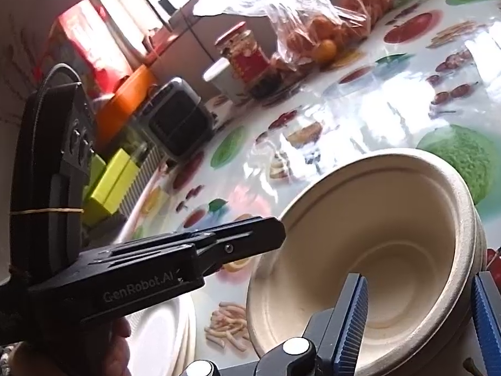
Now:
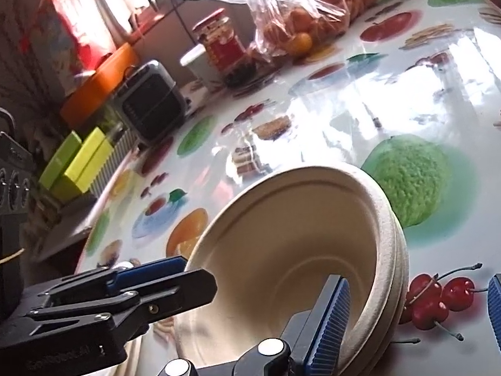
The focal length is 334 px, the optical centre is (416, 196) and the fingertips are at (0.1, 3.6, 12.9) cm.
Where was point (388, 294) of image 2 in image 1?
[471, 264]
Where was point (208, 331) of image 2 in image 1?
[277, 321]
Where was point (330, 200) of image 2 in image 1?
[398, 185]
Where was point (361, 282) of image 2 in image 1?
[433, 260]
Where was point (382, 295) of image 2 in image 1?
[465, 265]
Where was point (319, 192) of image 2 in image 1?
[386, 179]
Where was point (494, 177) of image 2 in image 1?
out of view
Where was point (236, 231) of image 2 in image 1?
[303, 226]
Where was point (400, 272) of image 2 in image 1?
[479, 243]
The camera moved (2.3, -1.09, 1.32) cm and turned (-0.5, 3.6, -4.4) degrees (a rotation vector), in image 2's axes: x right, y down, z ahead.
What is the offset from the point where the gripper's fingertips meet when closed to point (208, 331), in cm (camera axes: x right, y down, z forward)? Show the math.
In image 1: (277, 321)
Lens distortion: too large to triangulate
Depth by eye ≈ 14.0 cm
Right of the camera ≈ -10.9 cm
Down from the camera ≈ 7.1 cm
Offset = (right, down, depth) − fingertips = (-10.9, 7.1, 14.0) − (0.1, 3.6, 12.9) = (-11.0, 3.5, 1.1) cm
Is that point where the fingertips would close? no
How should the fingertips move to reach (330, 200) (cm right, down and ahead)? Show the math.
In image 1: (398, 185)
Lens distortion: small
Without the rotation = (398, 185) rotated by (0.5, -3.6, 4.4) degrees = (378, 180)
Parallax in x = 378 − 330 = 48 px
Pixels from centre = 378 − 416 = -38 px
Depth = (focal length × move right − pixels from centre × move ahead) / parallax = (334 × 2.3 − (-38) × 1.32) / 48 = (768.2 − (-50.16)) / 48 = 818.36 / 48 = 17.0 cm
Right of the camera = (x − centre x) × depth / focal length = (330 − 416) × 17.0 / 334 = -4.4 cm
Down from the camera = (y − centre y) × depth / focal length = (200 − 196) × 17.0 / 334 = 0.2 cm
Offset = (right, down, depth) − fingertips = (-4.4, 0.2, 17.0) − (0.1, 3.6, 12.9) = (-4.5, -3.4, 4.1) cm
Is that point where the fingertips would close? no
